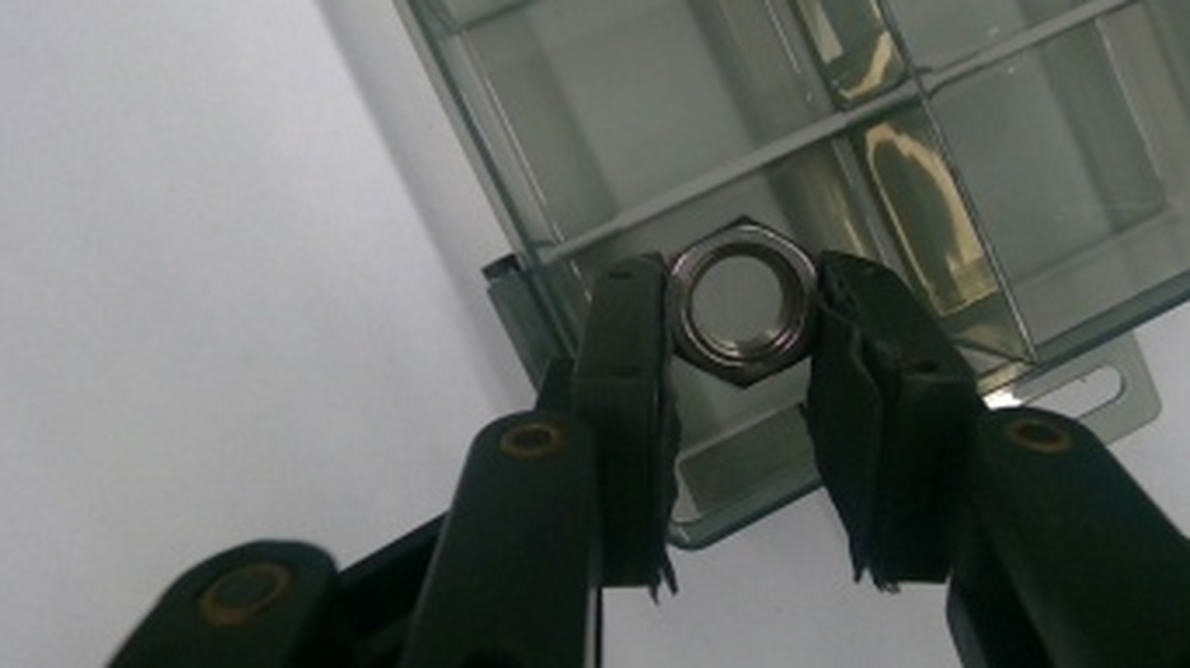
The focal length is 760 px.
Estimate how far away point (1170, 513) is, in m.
0.17
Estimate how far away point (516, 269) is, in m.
0.11
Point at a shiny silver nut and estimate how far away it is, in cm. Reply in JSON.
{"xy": [746, 360], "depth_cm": 9.3}
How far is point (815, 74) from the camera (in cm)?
15.2
